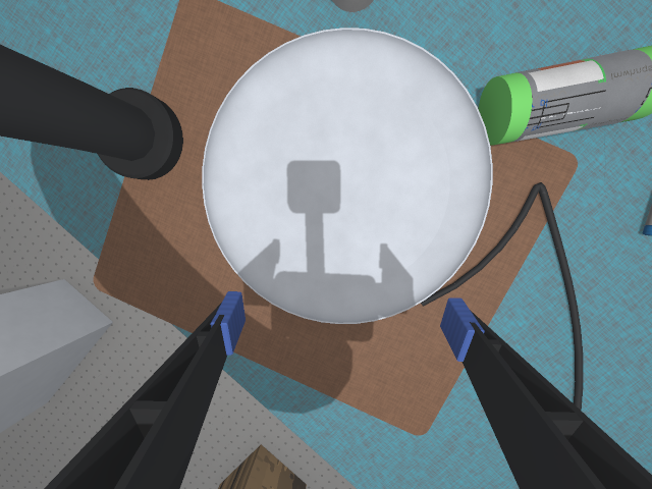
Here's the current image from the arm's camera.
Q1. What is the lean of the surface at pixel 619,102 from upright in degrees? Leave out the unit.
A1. 55

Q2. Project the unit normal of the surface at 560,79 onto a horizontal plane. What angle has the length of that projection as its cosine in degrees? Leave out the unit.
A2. 72

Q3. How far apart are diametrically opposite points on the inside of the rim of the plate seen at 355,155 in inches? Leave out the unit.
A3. 10.8

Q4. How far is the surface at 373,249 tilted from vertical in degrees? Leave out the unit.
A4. 90

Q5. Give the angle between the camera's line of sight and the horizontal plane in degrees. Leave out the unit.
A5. 82

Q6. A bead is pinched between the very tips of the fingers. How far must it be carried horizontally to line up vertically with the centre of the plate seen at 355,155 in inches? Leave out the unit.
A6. 2.7

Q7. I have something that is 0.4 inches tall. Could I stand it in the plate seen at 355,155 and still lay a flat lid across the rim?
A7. yep

